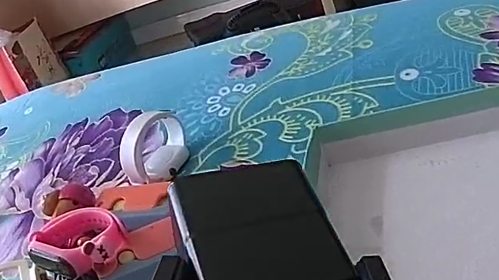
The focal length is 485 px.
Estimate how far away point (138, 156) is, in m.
0.348
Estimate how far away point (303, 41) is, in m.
0.459
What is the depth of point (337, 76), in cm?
39.4
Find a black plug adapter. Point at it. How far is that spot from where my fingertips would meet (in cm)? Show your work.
Where the fingertips would meet: pixel (270, 278), depth ≈ 12.9 cm
Black plug adapter: pixel (260, 258), depth ≈ 11.7 cm
Forward = object depth - fingertip depth = 11.7 - 12.9 = -1.2 cm
Right of the fingertips ≈ -0.3 cm
Down from the fingertips ≈ -0.9 cm
Distance = sqrt(forward^2 + right^2 + down^2) = sqrt((-1.2)^2 + (-0.3)^2 + (-0.9)^2) = 1.5 cm
